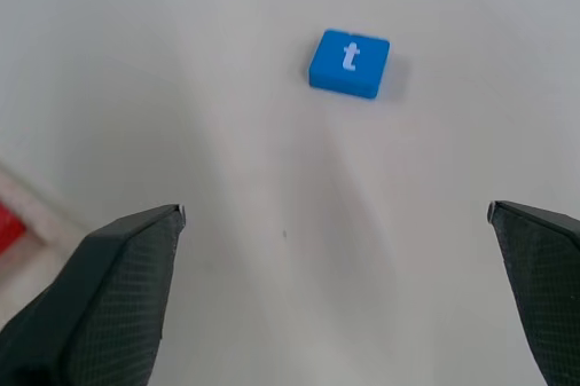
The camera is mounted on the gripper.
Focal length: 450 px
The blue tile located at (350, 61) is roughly 1.2 inches across.
